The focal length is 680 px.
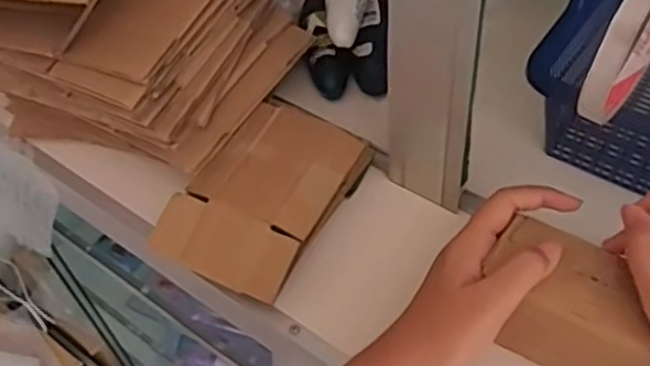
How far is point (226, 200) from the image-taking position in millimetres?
481

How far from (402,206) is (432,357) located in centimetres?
18.1

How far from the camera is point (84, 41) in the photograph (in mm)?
485

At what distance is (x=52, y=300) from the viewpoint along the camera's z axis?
4.854 feet

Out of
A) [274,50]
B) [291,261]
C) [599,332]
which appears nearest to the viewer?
[599,332]

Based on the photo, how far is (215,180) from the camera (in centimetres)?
48.7

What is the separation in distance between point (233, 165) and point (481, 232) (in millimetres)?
190

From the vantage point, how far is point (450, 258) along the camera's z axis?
39.3 centimetres

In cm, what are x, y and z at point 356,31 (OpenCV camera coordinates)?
(2.6, -12.6, 56.7)

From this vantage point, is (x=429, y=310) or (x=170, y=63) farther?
(x=170, y=63)

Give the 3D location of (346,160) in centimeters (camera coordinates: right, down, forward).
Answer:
(1.5, -1.6, 49.2)

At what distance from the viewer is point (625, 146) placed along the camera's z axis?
52.9cm

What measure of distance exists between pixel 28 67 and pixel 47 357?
101.6 centimetres

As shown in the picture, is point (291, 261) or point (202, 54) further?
point (202, 54)

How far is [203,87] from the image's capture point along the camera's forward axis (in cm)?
50.9

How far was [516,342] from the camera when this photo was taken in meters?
0.387

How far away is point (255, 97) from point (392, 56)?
0.457ft

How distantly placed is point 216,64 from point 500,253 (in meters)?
0.257

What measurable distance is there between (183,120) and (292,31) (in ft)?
0.419

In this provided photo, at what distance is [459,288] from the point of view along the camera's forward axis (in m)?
0.376

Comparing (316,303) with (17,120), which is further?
(17,120)

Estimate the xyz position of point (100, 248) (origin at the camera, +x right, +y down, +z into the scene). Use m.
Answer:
(-0.342, 0.100, 1.043)

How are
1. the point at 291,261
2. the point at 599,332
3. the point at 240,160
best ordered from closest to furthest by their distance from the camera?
1. the point at 599,332
2. the point at 291,261
3. the point at 240,160
